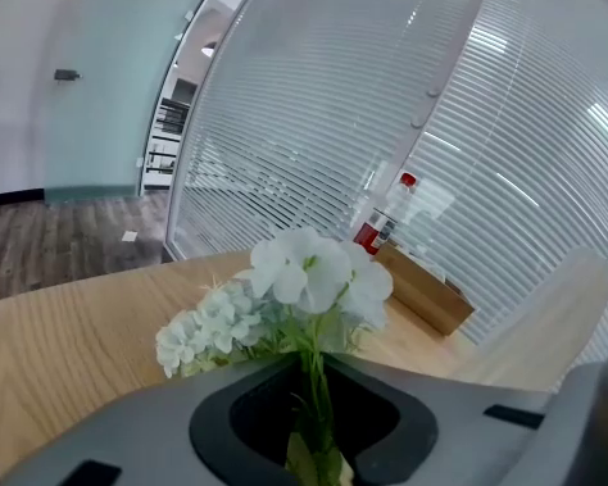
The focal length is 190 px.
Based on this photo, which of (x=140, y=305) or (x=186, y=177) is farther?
(x=186, y=177)

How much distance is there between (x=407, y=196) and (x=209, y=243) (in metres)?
0.893

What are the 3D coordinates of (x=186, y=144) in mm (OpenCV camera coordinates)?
(-679, -587, 980)

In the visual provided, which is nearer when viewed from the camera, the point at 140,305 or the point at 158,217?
the point at 140,305

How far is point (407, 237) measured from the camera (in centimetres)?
47.5

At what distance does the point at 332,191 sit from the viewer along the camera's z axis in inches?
21.71

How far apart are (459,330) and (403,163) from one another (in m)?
0.465

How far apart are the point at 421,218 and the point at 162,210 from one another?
6.503 ft

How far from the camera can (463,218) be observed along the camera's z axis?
39.4 centimetres

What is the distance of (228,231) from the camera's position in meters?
0.830

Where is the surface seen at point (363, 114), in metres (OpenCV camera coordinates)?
(0.162, -0.360, 0.479)

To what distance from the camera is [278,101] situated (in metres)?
0.623

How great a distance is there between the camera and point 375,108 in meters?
0.460

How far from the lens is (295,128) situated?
599 mm

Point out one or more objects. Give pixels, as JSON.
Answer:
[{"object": "green stems", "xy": [317, 427]}]

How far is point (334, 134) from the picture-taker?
532 millimetres

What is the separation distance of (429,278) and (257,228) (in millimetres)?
593

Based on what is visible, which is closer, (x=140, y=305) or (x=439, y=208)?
(x=140, y=305)
